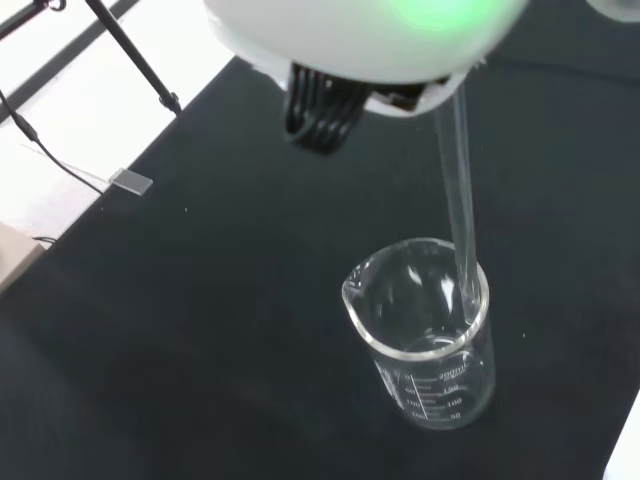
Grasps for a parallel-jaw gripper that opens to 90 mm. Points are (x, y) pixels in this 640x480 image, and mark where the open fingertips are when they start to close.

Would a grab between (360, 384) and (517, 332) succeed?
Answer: Yes

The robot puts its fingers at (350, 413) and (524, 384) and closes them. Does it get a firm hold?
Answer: No

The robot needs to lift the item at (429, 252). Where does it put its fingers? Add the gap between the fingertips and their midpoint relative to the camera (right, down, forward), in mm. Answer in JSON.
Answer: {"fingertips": [[340, 342], [504, 299]], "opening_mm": 90, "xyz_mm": [53, 43, 329]}

